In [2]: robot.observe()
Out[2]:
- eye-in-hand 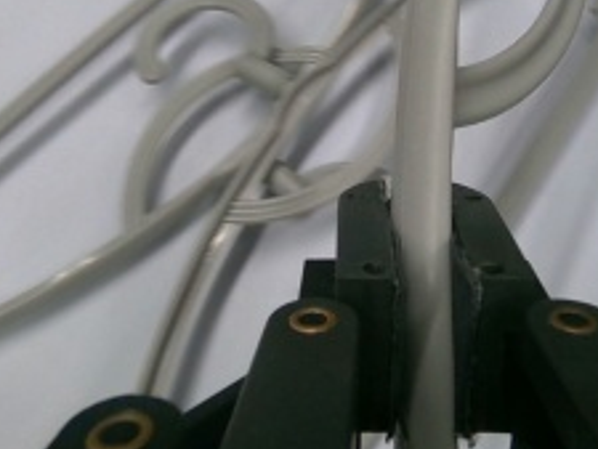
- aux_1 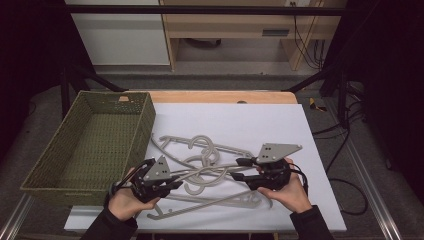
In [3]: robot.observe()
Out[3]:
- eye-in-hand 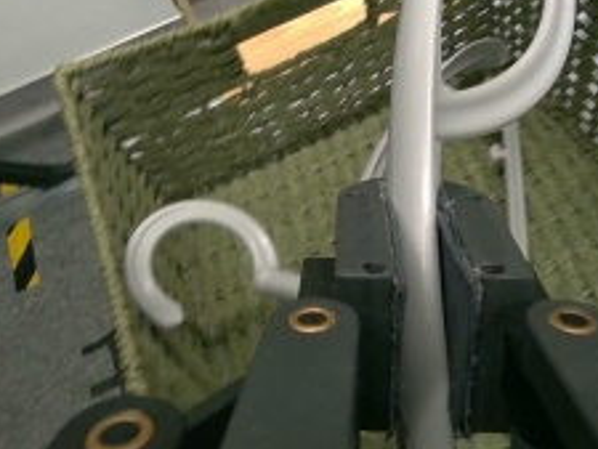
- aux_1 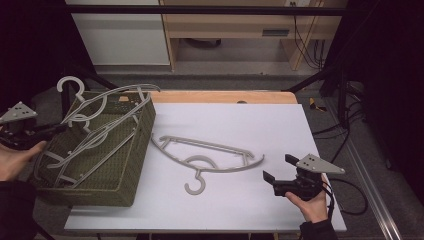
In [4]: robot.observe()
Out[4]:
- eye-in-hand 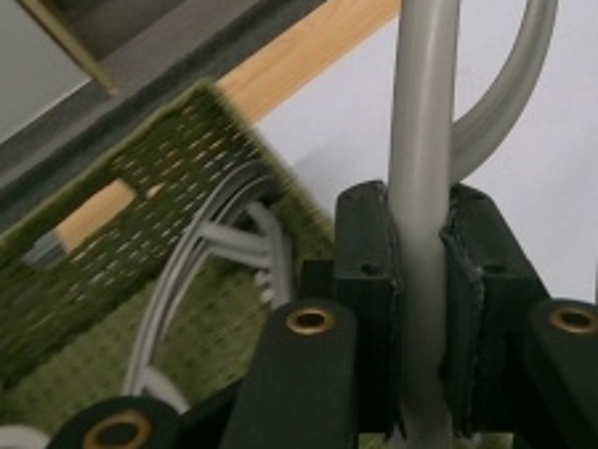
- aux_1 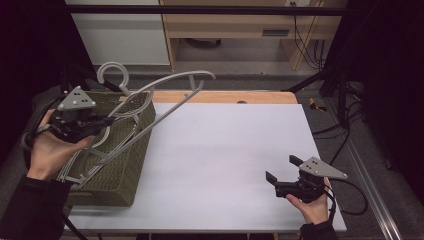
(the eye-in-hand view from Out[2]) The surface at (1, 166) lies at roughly 11.1 in from the camera.
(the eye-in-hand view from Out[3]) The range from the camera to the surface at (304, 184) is 14.3 in.
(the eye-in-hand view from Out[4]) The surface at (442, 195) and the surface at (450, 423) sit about 1.5 in from each other.
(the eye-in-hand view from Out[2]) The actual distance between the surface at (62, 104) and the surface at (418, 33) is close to 9.4 in.
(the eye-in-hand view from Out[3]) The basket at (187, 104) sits 13.2 in from the camera.
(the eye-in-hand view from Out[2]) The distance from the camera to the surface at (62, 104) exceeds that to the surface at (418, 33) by 7.7 in.
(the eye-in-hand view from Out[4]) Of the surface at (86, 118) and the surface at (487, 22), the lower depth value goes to the surface at (487, 22).
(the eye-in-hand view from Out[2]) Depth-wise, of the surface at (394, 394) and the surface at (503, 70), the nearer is the surface at (394, 394).
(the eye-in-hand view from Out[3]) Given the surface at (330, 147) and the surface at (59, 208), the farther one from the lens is the surface at (59, 208).
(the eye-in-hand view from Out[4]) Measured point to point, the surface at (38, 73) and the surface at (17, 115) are 4.7 in apart.
